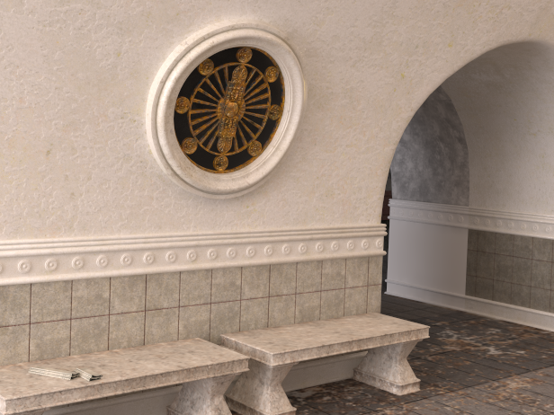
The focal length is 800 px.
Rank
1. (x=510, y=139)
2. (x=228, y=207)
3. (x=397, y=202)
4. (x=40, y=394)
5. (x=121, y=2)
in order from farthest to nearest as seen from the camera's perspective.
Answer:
(x=397, y=202)
(x=510, y=139)
(x=228, y=207)
(x=121, y=2)
(x=40, y=394)

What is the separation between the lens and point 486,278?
355 inches

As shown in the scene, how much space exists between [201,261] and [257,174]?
0.71 meters

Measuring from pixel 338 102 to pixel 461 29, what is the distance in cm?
122

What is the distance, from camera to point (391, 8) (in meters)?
5.68

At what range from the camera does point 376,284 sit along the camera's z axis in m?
6.56

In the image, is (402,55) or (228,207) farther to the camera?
(402,55)

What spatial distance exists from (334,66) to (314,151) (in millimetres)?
653

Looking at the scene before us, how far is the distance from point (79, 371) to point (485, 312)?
566cm

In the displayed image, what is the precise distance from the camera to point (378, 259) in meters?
6.54

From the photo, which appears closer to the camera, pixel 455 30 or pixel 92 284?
pixel 92 284

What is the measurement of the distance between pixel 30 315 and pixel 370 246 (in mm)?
2770

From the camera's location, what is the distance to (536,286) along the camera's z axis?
8.49 m

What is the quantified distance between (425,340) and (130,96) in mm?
4179

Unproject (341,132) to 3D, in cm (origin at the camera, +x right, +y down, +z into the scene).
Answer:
(49, -57, 606)

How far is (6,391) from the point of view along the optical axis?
4277 millimetres

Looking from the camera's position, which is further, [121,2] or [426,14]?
[426,14]

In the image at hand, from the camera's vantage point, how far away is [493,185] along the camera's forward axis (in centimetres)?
891

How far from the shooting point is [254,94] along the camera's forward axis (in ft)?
17.8

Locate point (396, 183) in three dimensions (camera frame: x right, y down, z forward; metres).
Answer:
(1.53, -0.31, 10.14)

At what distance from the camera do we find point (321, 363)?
6.23 metres

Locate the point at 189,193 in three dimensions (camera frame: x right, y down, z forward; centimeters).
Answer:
(-58, -10, 539)

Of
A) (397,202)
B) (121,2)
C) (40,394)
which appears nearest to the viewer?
(40,394)
